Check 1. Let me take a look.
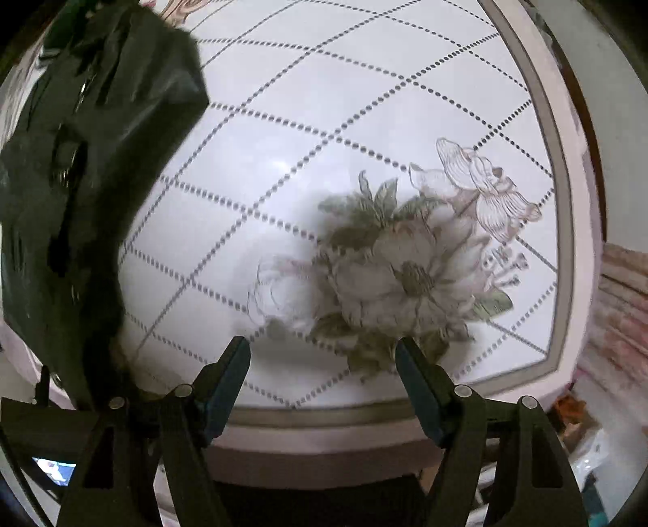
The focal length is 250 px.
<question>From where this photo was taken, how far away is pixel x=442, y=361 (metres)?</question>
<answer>0.178</answer>
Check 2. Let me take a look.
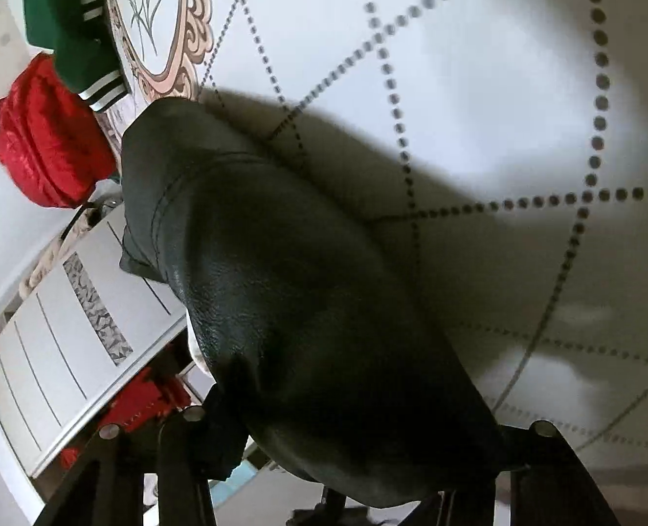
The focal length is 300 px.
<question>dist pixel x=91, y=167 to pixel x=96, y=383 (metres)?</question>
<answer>1.148</answer>
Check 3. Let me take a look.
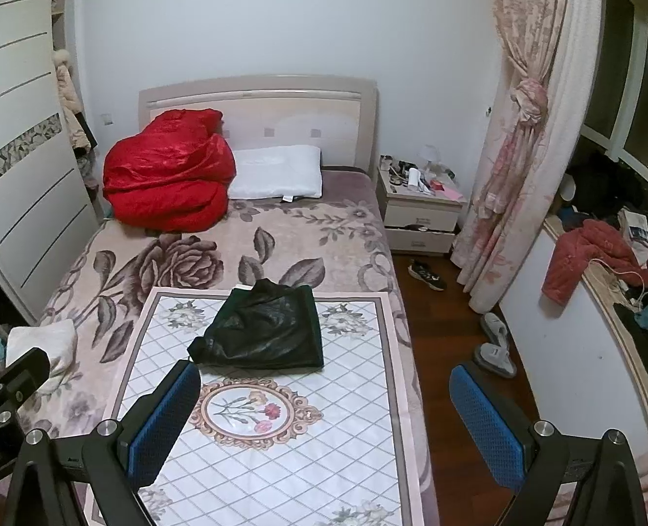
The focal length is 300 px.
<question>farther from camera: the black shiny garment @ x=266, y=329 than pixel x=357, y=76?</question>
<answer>Nope</answer>
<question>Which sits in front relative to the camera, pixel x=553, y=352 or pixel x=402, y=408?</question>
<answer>pixel x=402, y=408</answer>
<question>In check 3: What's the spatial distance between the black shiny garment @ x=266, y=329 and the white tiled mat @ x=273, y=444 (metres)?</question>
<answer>0.291</answer>
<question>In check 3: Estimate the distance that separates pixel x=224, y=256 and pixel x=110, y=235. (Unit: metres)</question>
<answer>0.649</answer>
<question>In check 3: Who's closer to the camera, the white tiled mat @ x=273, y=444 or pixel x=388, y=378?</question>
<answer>white tiled mat @ x=273, y=444</answer>
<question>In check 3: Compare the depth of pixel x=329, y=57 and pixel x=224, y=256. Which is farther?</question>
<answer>pixel x=329, y=57</answer>
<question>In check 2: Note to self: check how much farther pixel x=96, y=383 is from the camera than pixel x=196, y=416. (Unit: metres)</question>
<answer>1.132</answer>
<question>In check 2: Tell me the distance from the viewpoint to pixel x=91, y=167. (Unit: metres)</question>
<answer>0.813</answer>
